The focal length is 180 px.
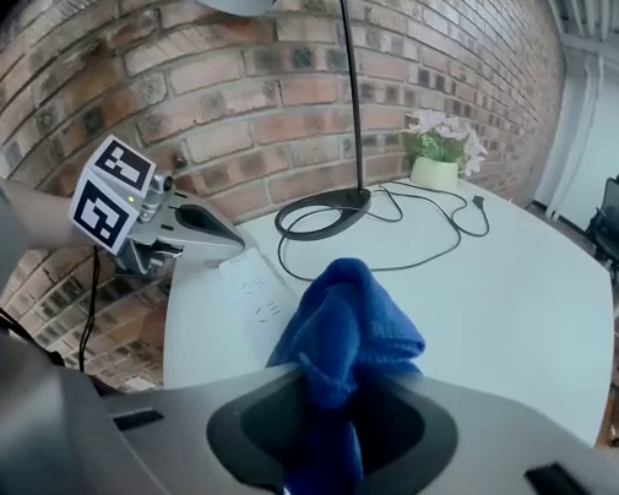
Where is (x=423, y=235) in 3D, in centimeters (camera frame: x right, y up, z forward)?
(18.7, 2.3, 26.9)

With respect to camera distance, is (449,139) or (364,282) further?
(449,139)

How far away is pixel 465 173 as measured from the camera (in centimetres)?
35.9

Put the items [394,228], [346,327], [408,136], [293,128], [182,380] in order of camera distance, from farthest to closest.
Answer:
[408,136] > [293,128] > [394,228] > [182,380] > [346,327]

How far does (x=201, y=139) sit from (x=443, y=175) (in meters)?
0.53

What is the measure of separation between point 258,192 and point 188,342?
0.954ft

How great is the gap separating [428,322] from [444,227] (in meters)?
0.21

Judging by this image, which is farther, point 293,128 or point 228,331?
point 293,128

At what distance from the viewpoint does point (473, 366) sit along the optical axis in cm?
10.8

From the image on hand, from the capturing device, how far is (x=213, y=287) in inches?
9.83

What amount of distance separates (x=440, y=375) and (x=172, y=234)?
296 mm

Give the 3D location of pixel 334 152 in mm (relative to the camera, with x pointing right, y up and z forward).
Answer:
(49, 211, 386)

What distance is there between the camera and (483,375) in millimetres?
98

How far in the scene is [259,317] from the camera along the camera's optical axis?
0.20 m

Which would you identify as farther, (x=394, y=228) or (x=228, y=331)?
(x=394, y=228)

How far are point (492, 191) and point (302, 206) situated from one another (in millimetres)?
1252

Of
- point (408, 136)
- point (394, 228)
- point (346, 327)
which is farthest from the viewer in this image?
point (408, 136)

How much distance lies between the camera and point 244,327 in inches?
7.50

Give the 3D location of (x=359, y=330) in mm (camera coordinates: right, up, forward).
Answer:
(24, -40, 81)

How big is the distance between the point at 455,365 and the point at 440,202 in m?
0.36

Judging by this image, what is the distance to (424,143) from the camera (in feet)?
1.22

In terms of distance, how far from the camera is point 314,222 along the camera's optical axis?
34.4 cm

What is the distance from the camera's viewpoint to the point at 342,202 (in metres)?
0.36
